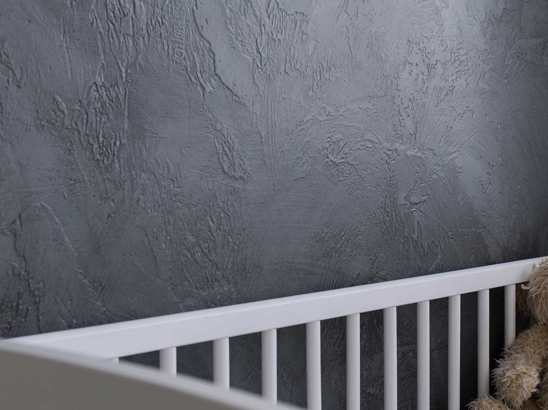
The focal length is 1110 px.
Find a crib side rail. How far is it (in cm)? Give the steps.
Position in the image: (274, 314)
Endpoints: (18, 342), (529, 270)
Span in the image = sqrt((529 - 18)^2 + (342 - 270)^2) = 516 px
Physical span ≈ 63.4 cm
Distance from the camera = focal length * physical span / span in the image = 1110 * 63.4 / 516 = 136.4 cm
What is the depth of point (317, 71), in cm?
154.1
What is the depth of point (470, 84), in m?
1.826
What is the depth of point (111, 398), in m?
0.868
